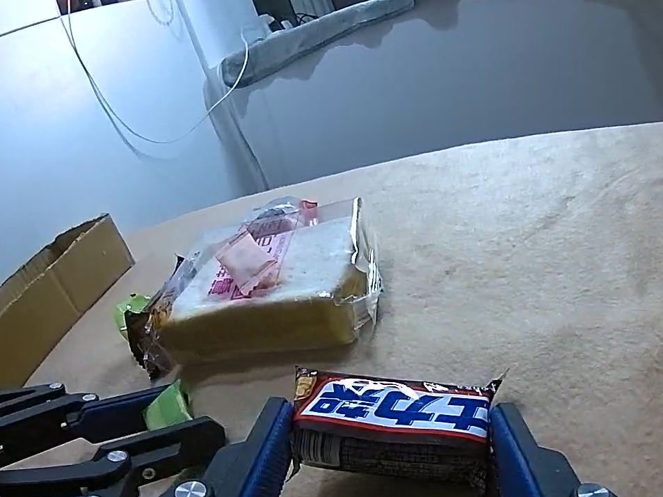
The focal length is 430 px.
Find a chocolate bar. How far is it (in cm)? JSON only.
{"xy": [392, 417], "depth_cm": 11.2}
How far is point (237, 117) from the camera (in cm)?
81.8
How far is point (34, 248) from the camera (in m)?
0.429
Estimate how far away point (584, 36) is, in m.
0.579
